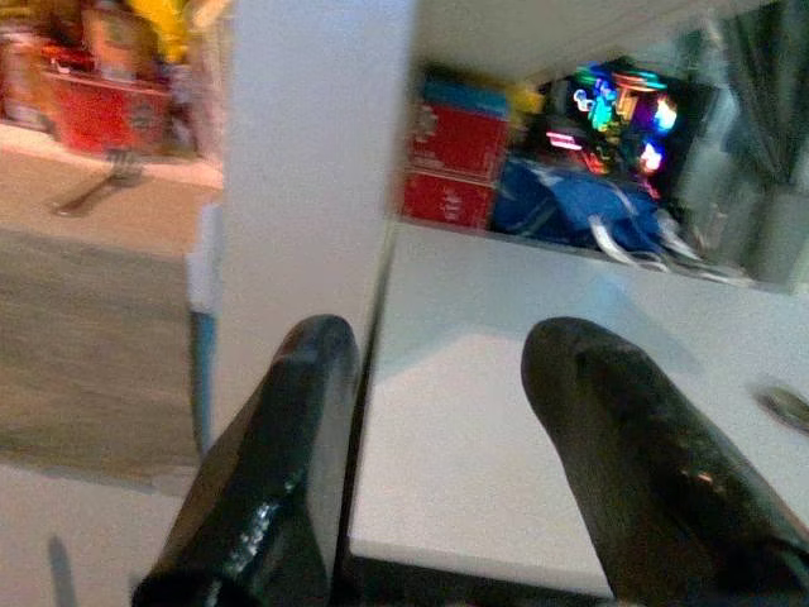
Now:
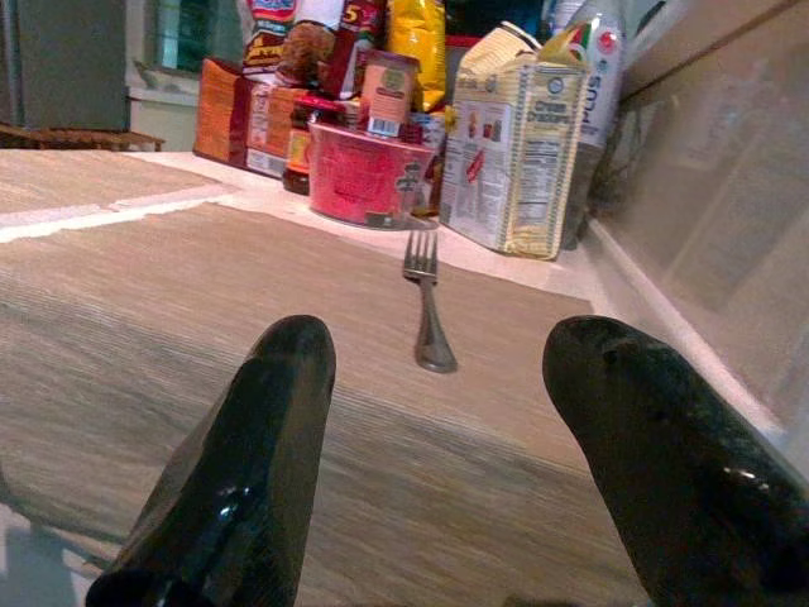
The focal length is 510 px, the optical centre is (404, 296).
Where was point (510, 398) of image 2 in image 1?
[109, 228]
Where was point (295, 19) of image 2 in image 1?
out of view
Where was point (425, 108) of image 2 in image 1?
[171, 60]
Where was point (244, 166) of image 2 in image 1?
[16, 123]
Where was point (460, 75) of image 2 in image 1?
[190, 30]
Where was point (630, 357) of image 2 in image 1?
on the gripper
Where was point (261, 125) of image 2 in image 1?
[20, 82]
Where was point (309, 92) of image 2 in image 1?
[57, 48]
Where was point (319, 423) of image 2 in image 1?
on the gripper
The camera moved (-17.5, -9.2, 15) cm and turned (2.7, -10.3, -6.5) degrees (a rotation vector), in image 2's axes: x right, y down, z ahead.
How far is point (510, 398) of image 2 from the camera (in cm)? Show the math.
Match in image 1: (109, 228)
Lens distortion: small
With the camera's turn undone = (109, 228) rotated by (-2.7, 10.3, 6.5) degrees = (229, 232)
Shift in x = 229 - 510 = -281 px
Pixels from centre = 229 - 404 = -175 px
Depth = (focal length · move right - pixels from centre · move ahead) / shift = (510 · (-17.5) - (-175) · 15) / (-281) = (-8925 - (-2625)) / (-281) = -6300 / (-281) = 22.4 cm
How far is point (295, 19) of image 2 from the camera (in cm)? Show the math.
Match in image 1: out of view, so can't triangulate
Depth ≈ 60.2 cm
